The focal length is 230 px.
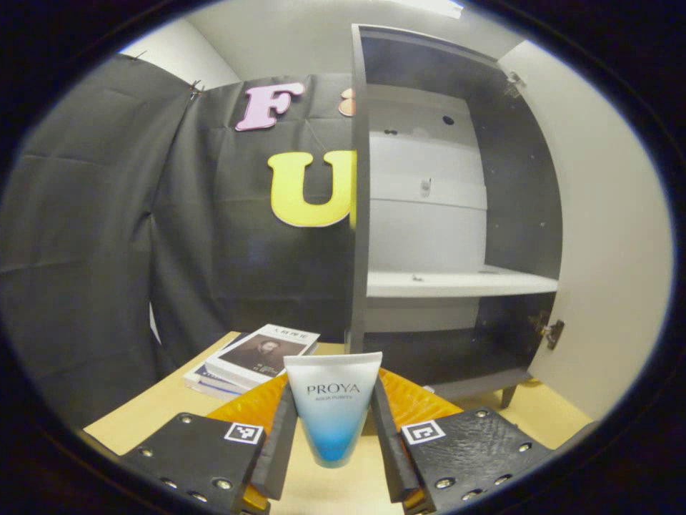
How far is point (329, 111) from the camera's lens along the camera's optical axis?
37.7 cm

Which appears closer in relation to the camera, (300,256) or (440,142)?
(440,142)

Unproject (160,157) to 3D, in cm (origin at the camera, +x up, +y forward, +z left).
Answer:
(25.1, 32.9, 39.1)

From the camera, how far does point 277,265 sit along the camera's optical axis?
35.2 centimetres

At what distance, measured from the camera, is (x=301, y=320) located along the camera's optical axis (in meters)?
0.359

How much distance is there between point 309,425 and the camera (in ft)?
0.288

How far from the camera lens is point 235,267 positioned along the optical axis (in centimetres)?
34.7

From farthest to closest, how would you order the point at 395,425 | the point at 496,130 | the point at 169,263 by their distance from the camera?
the point at 169,263, the point at 496,130, the point at 395,425

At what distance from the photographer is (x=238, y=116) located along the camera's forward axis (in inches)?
14.07

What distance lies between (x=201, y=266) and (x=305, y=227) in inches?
7.88

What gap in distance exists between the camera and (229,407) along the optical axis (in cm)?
7.3

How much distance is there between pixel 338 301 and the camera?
360 mm

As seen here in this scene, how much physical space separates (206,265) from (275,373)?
0.269 metres

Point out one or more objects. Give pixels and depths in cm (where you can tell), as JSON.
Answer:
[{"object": "tube", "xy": [334, 408], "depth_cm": 9.1}, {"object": "desk", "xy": [162, 415]}, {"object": "cabinet", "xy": [448, 214], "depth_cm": 24.6}]

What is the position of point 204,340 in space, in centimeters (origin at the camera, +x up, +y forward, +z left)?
(-18.0, 35.4, 26.4)

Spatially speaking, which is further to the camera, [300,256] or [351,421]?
[300,256]

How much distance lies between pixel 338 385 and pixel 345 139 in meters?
0.410

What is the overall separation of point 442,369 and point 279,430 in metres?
0.160
